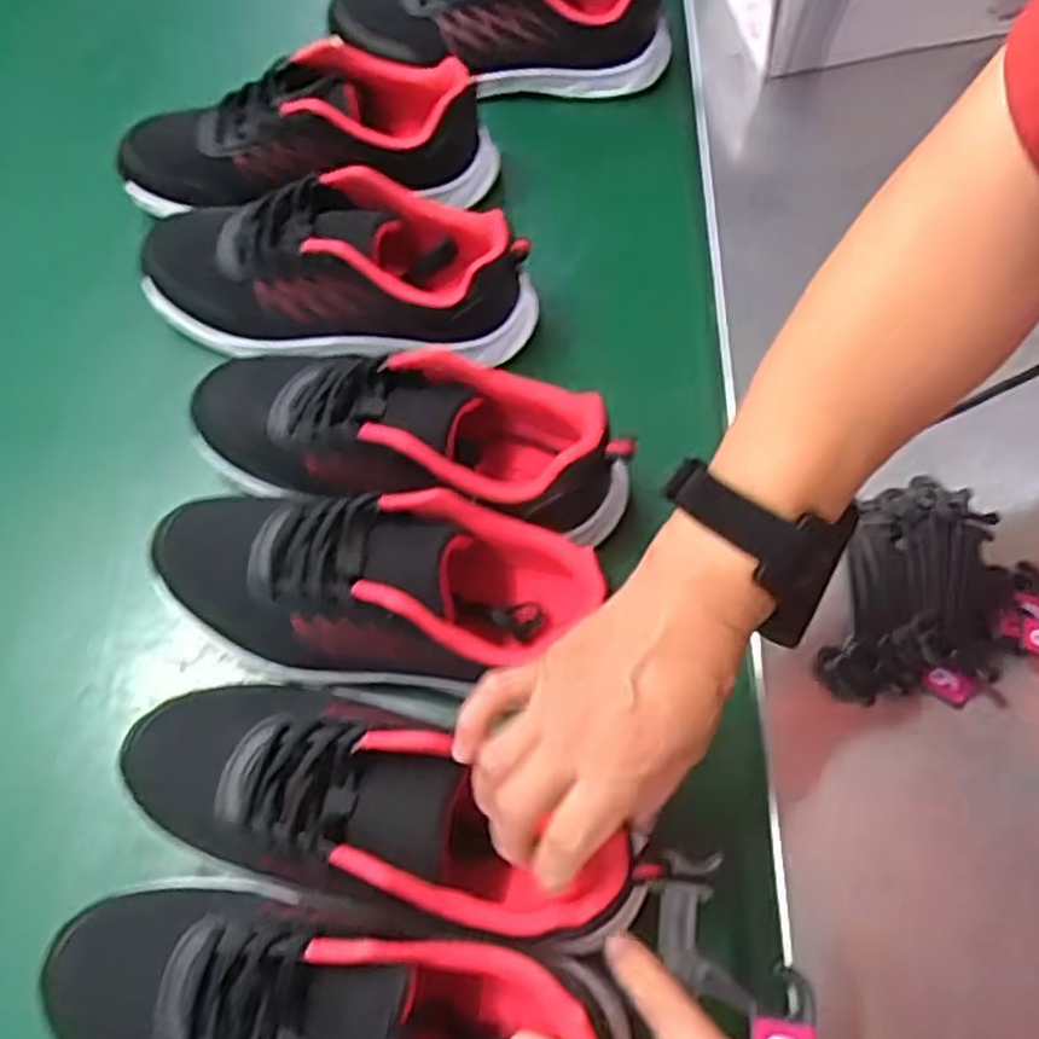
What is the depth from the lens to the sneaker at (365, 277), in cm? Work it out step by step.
Edge pixels: (140, 254), (524, 269)
Physical span parallel to the image plane: about 25.4 cm
Span in the image = sqrt((524 - 140)^2 + (269 - 254)^2) = 384 px
Focal length: about 840 px
Distance from the camera = focal length * physical span / span in the image = 840 * 25.4 / 384 = 55.6 cm
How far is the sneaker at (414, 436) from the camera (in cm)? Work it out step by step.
Edge pixels: (190, 399), (628, 470)
Physical span parallel to the image plane: about 25.6 cm
Span in the image = sqrt((628 - 190)^2 + (470 - 399)^2) = 444 px
Distance from the camera = focal length * physical span / span in the image = 840 * 25.6 / 444 = 48.4 cm
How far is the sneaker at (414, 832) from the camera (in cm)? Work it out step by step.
Edge pixels: (128, 733), (646, 896)
Physical span parallel to the image plane: about 26.6 cm
Span in the image = sqrt((646 - 128)^2 + (896 - 733)^2) = 543 px
Distance from the camera = focal length * physical span / span in the image = 840 * 26.6 / 543 = 41.1 cm
